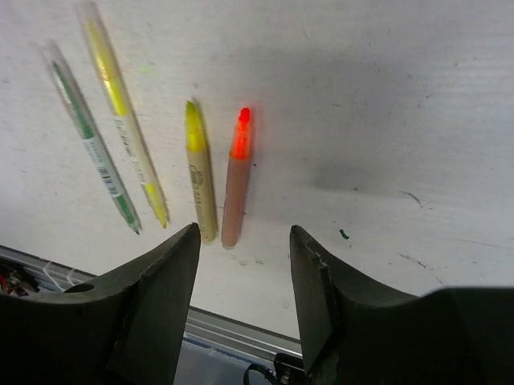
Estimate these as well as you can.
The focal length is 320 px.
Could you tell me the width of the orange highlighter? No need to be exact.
1cm
